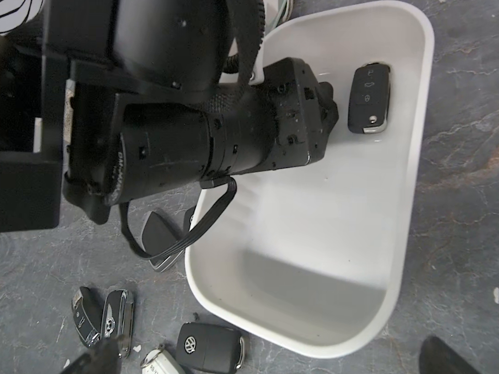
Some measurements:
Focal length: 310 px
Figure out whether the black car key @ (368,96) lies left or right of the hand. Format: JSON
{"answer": "right"}
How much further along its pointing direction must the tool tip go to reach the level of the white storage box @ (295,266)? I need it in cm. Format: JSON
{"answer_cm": 14}
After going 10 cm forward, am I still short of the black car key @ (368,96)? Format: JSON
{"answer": true}
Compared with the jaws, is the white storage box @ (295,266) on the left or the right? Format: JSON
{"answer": "right"}
